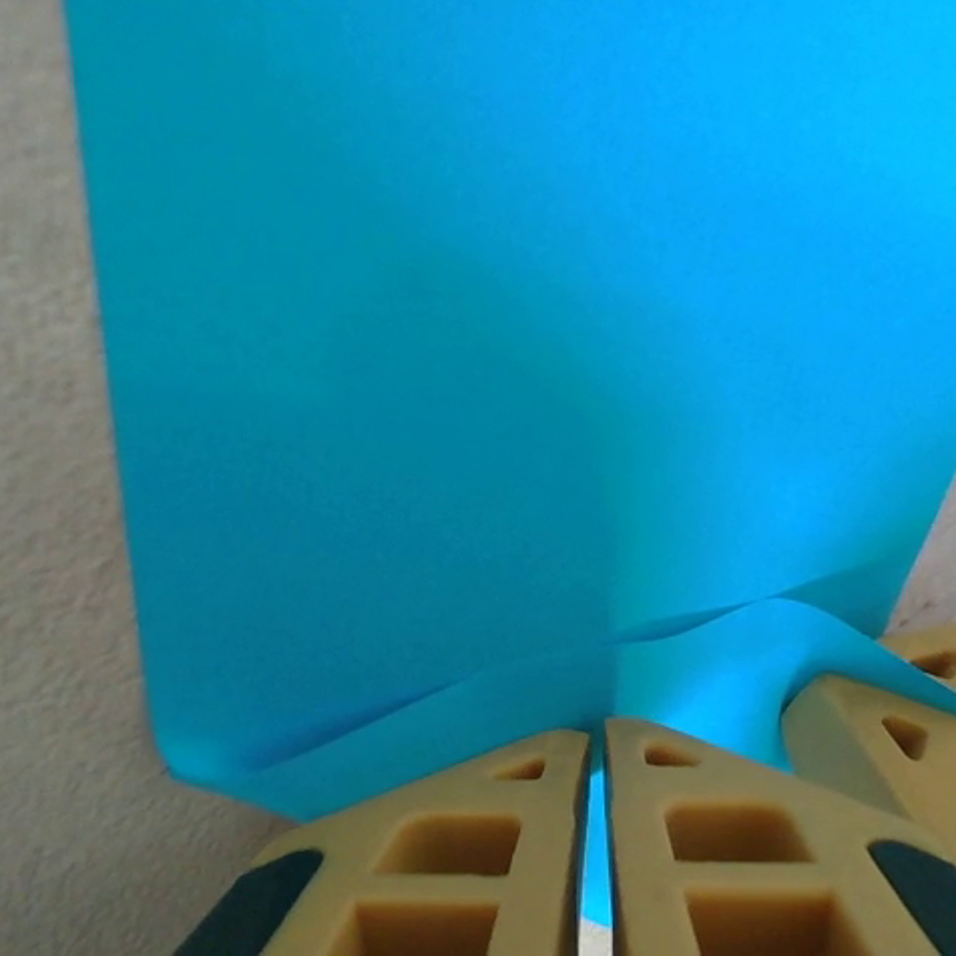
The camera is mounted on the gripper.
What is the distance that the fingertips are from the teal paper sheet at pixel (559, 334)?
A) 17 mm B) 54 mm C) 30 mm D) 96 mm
B

